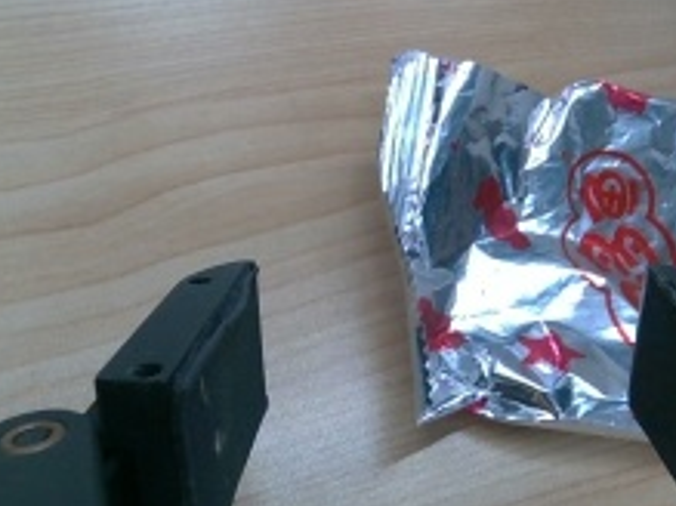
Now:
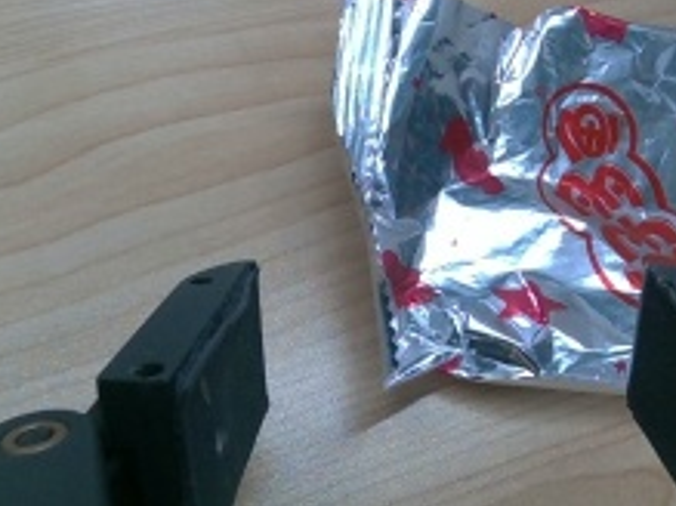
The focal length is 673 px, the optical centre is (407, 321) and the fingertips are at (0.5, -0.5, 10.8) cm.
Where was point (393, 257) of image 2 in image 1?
[427, 304]
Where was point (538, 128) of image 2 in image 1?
[563, 189]
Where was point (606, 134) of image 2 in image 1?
[626, 197]
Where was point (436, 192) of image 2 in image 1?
[468, 245]
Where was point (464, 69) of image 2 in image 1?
[497, 134]
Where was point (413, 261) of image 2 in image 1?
[445, 308]
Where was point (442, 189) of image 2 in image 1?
[474, 243]
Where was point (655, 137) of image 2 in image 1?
[672, 201]
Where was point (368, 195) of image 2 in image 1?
[407, 247]
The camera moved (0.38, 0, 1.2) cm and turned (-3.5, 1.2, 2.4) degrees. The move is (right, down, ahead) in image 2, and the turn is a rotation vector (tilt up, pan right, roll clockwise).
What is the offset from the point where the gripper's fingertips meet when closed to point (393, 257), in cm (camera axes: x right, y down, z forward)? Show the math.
In image 1: (427, 304)
Lens distortion: small
Without the rotation = (427, 304) rotated by (3.5, -1.2, -2.4) degrees = (411, 262)
Disparity in x = 411 - 393 = 18 px
Pixels from centre = 411 - 407 = 4 px
Depth = (focal length × move right - pixels from centre × move ahead) / disparity = (673 × 0.38 - 4 × 1.2) / 18 = (255.74 - 4.8) / 18 = 250.94 / 18 = 13.9 cm
Right of the camera = (x - centre x) × depth / focal length = (393 - 407) × 13.9 / 673 = -0.3 cm
Down from the camera = (y - centre y) × depth / focal length = (257 - 321) × 13.9 / 673 = -1.3 cm
From the fingertips = (right, down, depth) - fingertips = (-0.3, -1.3, 13.9) - (0.5, -0.5, 10.8) = (-0.8, -0.8, 3.1) cm
If I closed now, would that point be between the fingertips? no
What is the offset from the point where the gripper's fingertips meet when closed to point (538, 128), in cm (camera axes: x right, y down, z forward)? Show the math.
In image 1: (563, 189)
Lens distortion: small, but the parallax is too slight for a reliable depth
Depth by eye ≈ 16.2 cm
Right of the camera = (x - centre x) × depth / focal length = (538 - 407) × 16.2 / 673 = 3.2 cm
Down from the camera = (y - centre y) × depth / focal length = (128 - 321) × 16.2 / 673 = -4.6 cm
From the fingertips = (right, down, depth) - fingertips = (3.2, -4.6, 16.2) - (0.5, -0.5, 10.8) = (2.7, -4.1, 5.4) cm
If I closed now, would that point be between the fingertips? no
